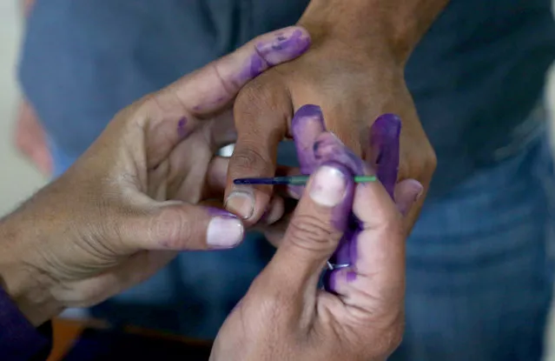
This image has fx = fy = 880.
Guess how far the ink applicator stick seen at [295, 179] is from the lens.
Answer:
Looks like 40.2 centimeters.
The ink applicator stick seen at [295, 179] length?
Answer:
Looks like 6.5 centimeters.
